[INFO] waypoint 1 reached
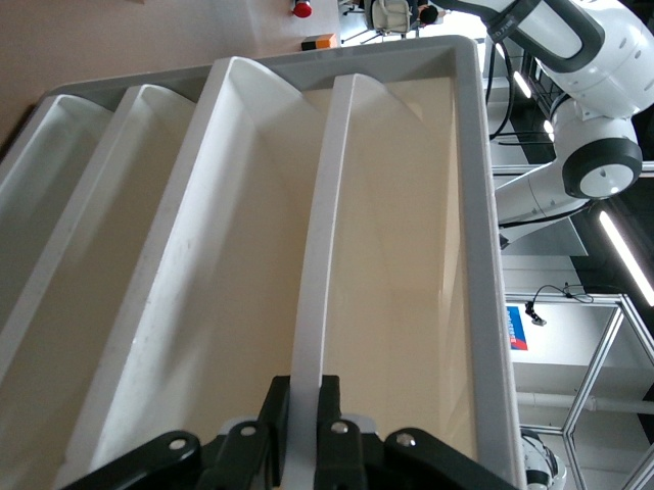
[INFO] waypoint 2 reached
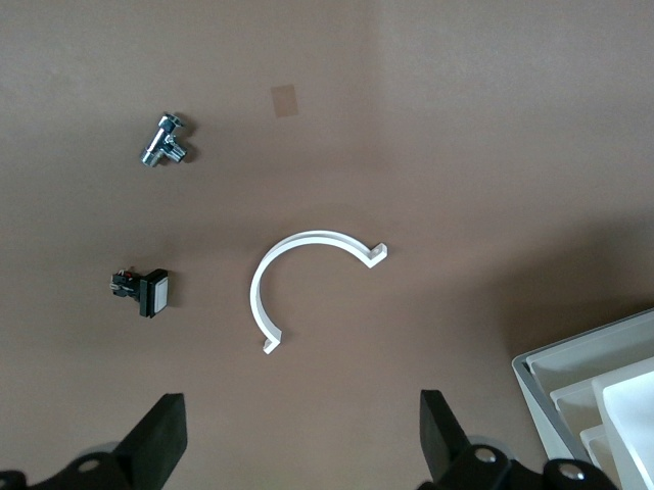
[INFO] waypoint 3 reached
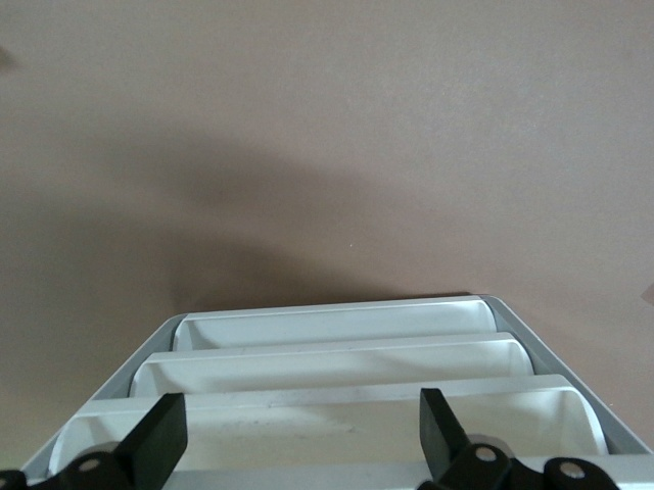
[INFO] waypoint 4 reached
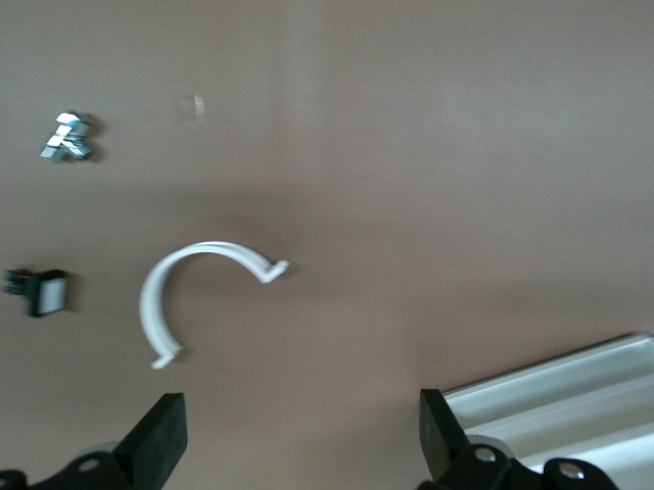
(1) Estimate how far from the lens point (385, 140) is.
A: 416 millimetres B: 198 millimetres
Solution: A
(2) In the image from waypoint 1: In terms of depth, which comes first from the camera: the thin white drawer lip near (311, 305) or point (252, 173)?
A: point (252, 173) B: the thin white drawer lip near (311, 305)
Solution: B
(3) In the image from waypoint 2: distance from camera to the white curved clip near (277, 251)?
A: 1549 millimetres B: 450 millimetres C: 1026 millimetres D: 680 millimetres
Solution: B
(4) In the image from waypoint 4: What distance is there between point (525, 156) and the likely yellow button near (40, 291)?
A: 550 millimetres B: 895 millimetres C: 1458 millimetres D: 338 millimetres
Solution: A
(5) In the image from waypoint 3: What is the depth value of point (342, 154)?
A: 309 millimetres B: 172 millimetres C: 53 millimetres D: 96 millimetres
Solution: A
